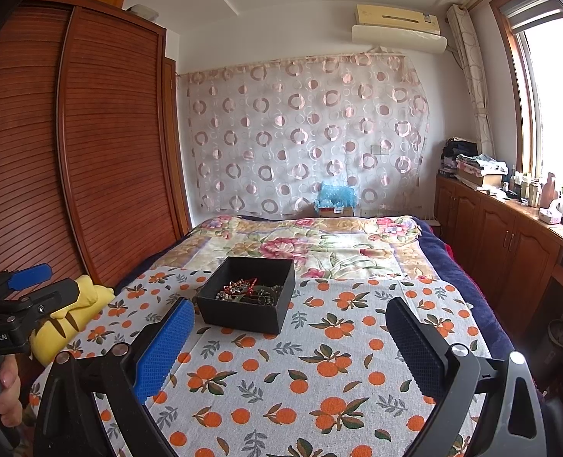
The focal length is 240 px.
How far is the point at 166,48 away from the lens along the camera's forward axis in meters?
1.66

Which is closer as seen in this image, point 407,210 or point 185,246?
point 185,246

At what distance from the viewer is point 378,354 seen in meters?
0.26

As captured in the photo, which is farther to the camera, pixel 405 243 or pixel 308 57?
pixel 308 57

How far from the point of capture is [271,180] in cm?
217.3

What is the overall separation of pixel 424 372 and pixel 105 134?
1223 millimetres

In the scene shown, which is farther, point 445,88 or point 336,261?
point 445,88

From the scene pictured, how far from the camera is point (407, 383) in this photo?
20.6 centimetres

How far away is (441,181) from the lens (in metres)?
1.75

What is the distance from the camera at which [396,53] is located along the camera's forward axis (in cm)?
151.1

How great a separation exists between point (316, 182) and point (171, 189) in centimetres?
127.3

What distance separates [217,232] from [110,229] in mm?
660

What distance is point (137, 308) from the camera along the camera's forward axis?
1.252ft

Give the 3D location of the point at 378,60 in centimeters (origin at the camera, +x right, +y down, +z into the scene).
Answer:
(83.6, -149.8, 157.5)

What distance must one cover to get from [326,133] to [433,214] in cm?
127.9

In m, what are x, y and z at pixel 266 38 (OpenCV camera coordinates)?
(-0.164, -1.800, 1.705)

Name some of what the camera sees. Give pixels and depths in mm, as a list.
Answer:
- cloth [314,390]: 224 mm

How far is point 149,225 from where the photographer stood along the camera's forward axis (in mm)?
1158
